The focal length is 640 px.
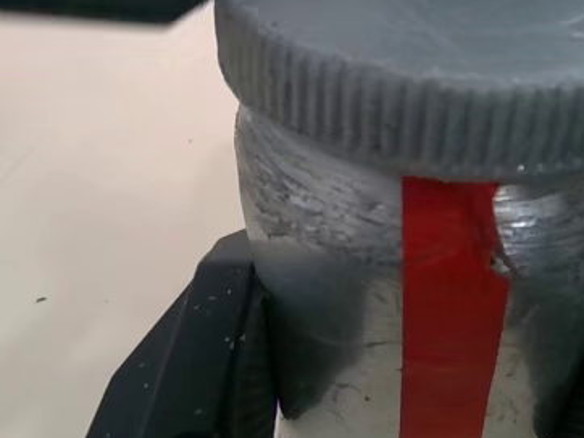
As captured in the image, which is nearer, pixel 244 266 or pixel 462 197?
pixel 462 197

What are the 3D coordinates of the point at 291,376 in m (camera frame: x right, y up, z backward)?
(0.000, -0.019, -0.076)

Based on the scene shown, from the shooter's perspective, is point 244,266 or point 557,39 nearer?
point 557,39

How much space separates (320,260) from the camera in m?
0.062

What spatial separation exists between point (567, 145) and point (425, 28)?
1.6cm

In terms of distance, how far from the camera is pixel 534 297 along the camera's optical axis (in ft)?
0.193

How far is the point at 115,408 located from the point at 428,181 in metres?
0.037

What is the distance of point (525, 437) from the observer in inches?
2.88

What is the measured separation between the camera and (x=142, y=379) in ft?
0.212

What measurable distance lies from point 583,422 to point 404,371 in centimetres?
2.6

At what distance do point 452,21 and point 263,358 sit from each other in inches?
1.68

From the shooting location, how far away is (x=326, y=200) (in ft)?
0.191

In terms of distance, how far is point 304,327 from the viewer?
68 mm

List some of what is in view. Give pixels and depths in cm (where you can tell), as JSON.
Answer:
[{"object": "jar", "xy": [434, 379], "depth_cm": 6.4}, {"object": "ribbed grey lid", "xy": [452, 33]}]

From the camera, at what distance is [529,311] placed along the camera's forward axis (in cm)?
6.0

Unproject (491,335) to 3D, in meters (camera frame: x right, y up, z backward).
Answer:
(0.019, -0.011, -0.061)

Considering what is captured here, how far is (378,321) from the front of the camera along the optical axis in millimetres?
62
